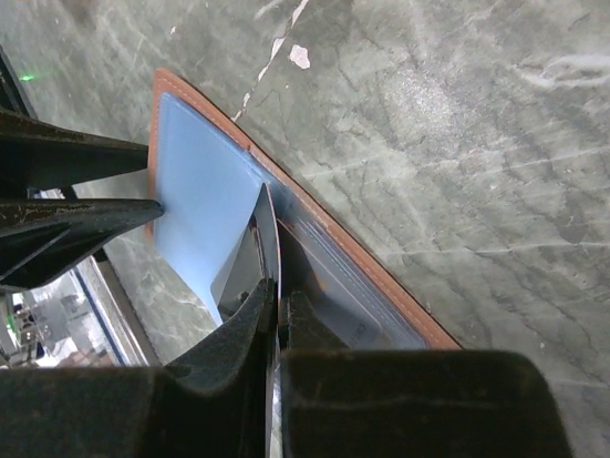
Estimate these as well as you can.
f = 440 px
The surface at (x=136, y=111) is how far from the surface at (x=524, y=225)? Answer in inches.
I'd say 7.5 in.
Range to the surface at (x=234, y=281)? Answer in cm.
About 19.1 cm.
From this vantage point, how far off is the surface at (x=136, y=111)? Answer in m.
Around 0.221 m.
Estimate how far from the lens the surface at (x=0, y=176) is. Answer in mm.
About 205 mm.
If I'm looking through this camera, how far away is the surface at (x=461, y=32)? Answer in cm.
The depth is 9.8 cm.
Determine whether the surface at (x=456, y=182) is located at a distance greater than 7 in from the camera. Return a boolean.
false
